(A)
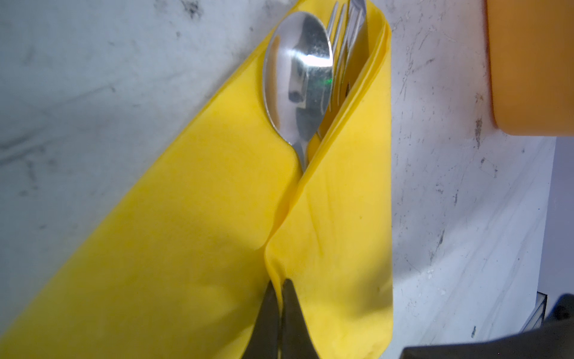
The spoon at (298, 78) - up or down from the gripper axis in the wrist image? Up.
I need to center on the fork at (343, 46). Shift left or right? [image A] Right.
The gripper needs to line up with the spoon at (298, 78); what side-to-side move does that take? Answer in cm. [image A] Right by 0.8 cm.
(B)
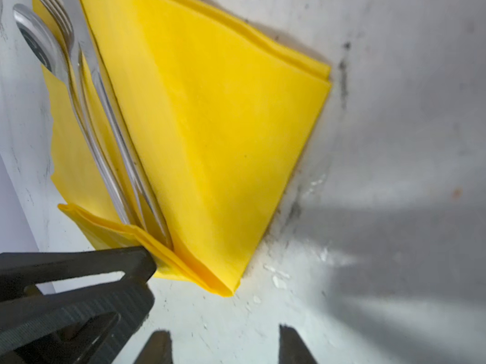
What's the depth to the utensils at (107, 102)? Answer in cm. 15.5 cm.
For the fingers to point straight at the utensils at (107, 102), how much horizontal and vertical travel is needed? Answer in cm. Left by 5.5 cm and up by 4.6 cm.
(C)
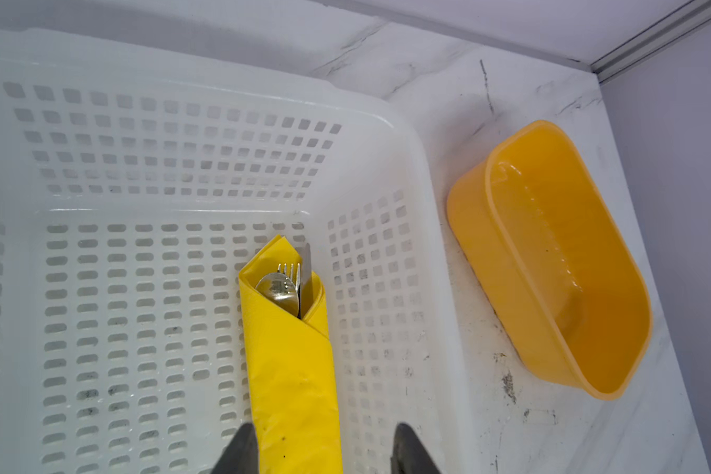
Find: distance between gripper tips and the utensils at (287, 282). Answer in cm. 16.9 cm.
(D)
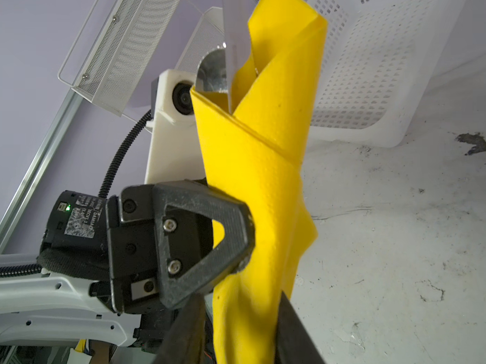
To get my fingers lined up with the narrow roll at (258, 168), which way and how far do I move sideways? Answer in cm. Right by 1.0 cm.
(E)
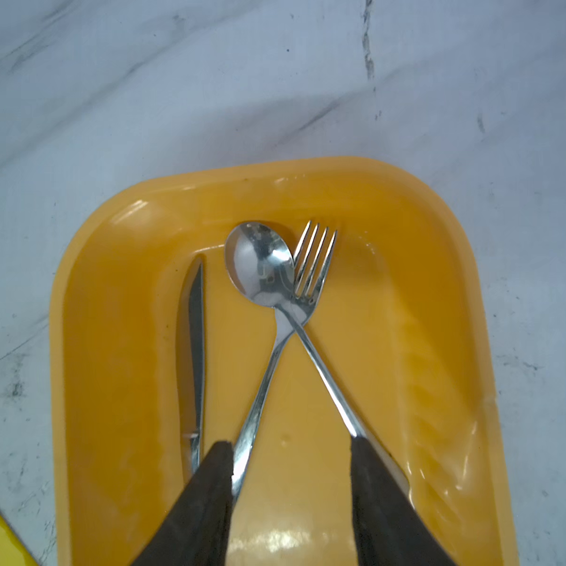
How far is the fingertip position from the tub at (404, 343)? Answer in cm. 10.8 cm.
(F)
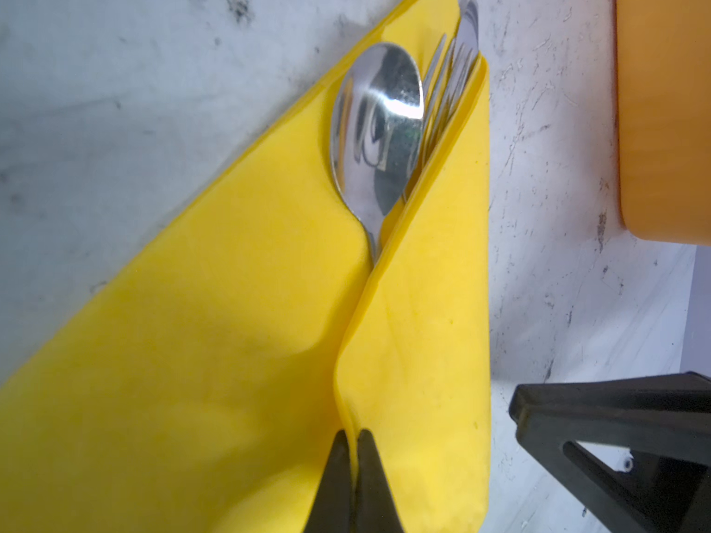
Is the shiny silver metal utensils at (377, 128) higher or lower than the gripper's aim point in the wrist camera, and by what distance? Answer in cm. Up by 8.2 cm.
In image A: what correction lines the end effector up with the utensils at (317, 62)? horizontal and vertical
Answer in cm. Right by 1.6 cm and up by 9.0 cm.
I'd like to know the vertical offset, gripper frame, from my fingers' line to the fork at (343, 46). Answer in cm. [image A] Up by 9.6 cm.
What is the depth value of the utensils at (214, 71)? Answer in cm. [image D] 10.4 cm.
